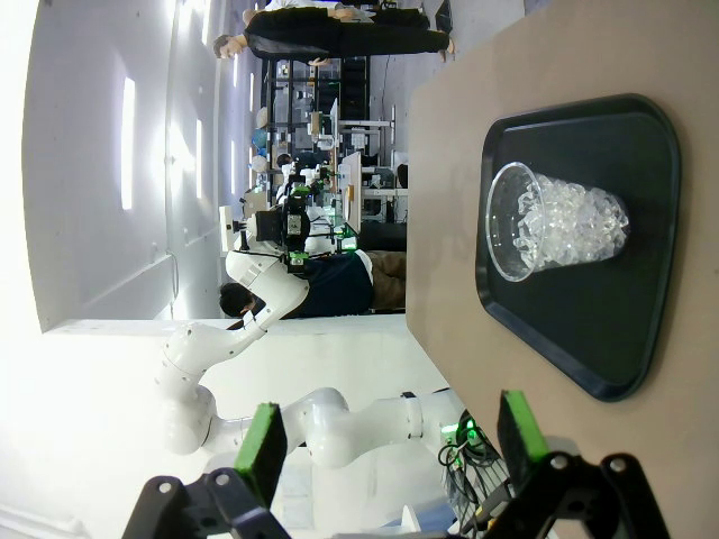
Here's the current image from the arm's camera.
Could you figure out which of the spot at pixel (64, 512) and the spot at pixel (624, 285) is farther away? The spot at pixel (64, 512).
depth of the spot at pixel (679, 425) Approx. 23.6 cm.
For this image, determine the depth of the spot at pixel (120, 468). Approx. 113.9 cm.
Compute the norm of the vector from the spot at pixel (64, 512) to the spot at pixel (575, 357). Approx. 174.3 cm.
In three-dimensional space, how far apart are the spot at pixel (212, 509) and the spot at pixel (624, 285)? Approx. 37.5 cm.
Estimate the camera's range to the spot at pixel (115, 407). Approx. 112.8 cm.
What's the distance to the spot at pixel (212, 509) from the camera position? Approx. 9.5 cm.
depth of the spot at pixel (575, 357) Approx. 41.1 cm.
